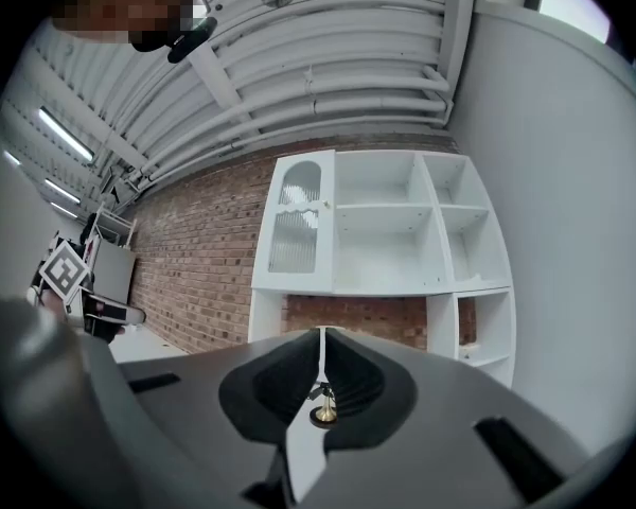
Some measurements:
Work out how far the spot at (410, 132) is from the spot at (206, 228). Measure in mm.
Answer: 1974 mm.
Calculate the distance from the spot at (409, 126) to the spot at (299, 156). Measure in mm.
Answer: 1164 mm.
what's the real distance the spot at (195, 173) to the spot at (380, 192)
Measure in mm.
Answer: 2150 mm.
Camera distance of the spot at (206, 228), in mm?
Answer: 1204 mm.
which is deeper the spot at (299, 156) or the spot at (248, 151)
Answer: The spot at (248, 151).
how much deeper in the frame is the spot at (409, 126) than the spot at (380, 192)
Measure in mm.
Answer: 211 mm.
Work out how far the spot at (410, 132) is from the camera's viewpoint. Measure in mm.
Answer: 1074 mm.
